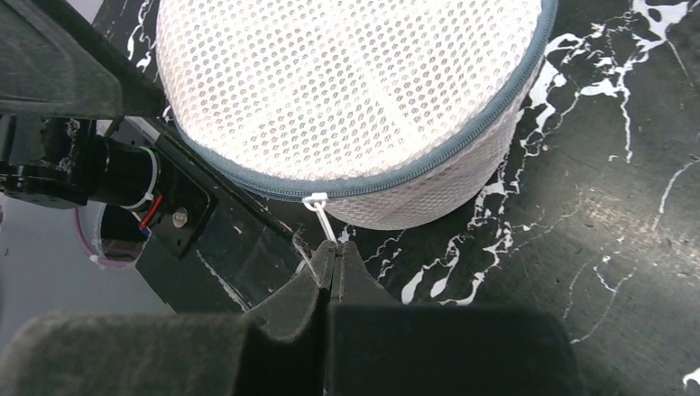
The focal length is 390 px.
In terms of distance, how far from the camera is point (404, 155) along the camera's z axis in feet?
0.446

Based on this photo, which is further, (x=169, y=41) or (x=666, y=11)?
(x=666, y=11)

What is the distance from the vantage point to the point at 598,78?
23.0 centimetres

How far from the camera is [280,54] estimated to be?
0.511ft

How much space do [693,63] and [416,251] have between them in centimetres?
18.8

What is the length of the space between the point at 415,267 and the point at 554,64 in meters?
0.157

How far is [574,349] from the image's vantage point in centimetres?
3.1

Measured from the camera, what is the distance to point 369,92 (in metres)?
0.144

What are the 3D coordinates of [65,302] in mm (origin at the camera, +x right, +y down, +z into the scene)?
(-329, 121, 452)

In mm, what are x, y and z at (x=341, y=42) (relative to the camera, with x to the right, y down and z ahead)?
(-3, -60, 151)

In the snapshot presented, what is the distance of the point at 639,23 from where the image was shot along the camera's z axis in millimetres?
226

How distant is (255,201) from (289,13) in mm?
208

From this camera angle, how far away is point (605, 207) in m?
0.216

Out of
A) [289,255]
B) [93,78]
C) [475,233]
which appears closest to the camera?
[93,78]

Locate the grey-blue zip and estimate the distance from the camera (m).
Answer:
(408, 177), 0.139 m

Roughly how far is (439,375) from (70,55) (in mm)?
135

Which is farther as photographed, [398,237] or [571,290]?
[398,237]

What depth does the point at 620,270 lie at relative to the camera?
0.207 m
